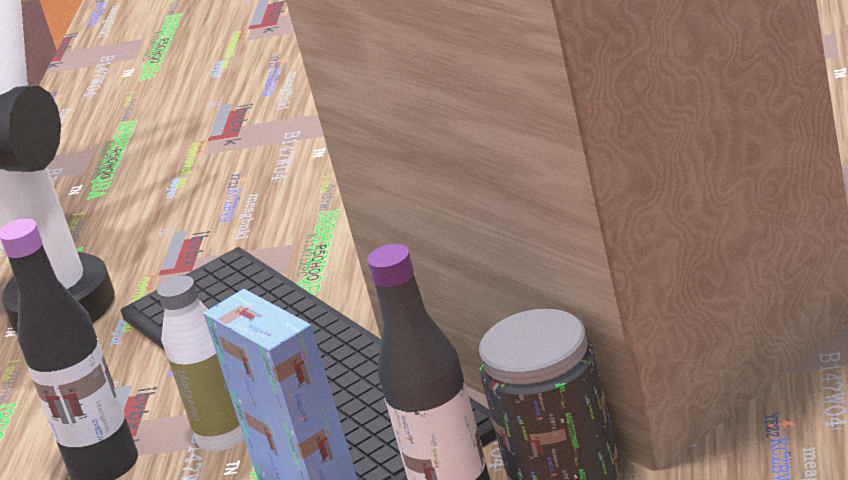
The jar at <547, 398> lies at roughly 5.4 ft from the camera.
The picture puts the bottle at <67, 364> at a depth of 5.9 ft.
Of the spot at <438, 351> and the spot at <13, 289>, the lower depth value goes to the spot at <438, 351>.
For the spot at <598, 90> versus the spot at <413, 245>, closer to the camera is the spot at <598, 90>.
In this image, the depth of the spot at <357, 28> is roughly 5.6 ft.
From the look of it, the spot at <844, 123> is 6.9 ft from the camera.
